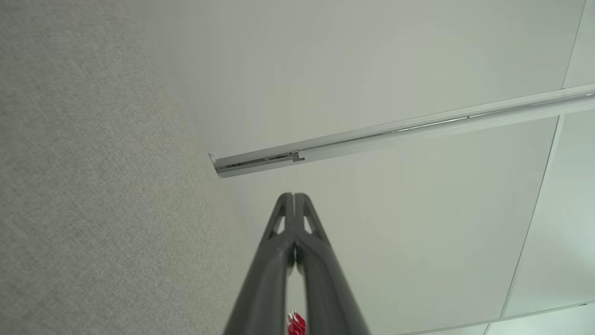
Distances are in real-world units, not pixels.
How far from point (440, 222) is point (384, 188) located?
0.278 m

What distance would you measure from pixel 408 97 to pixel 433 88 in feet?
0.232

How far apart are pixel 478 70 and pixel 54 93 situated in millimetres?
838

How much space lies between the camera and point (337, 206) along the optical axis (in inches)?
33.29

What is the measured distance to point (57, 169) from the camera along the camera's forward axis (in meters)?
0.155

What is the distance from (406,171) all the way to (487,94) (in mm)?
301

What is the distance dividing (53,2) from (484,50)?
0.822m

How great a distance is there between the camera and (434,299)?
1087 millimetres

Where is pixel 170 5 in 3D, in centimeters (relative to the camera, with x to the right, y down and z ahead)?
(-28.8, -36.6, 57.9)

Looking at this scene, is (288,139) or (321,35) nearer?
(321,35)

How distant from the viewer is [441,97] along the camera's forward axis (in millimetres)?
693

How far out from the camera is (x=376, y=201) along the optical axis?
0.841m

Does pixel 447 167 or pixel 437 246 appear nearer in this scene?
pixel 447 167

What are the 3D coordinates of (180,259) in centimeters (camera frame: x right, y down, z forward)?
(-12.2, 9.7, 25.7)

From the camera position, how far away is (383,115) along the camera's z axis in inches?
28.14

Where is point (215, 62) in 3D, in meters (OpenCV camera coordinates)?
(-0.203, -0.260, 0.639)

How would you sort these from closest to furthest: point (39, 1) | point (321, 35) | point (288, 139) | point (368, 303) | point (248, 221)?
point (39, 1) < point (321, 35) < point (288, 139) < point (248, 221) < point (368, 303)

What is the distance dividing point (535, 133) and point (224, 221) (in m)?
0.920

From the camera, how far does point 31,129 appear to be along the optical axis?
0.145 metres

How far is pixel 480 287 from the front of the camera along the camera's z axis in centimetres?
103.5

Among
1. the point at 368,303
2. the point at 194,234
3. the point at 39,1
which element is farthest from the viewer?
the point at 368,303

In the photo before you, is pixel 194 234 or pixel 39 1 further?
pixel 194 234

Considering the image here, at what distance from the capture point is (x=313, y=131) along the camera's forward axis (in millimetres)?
732
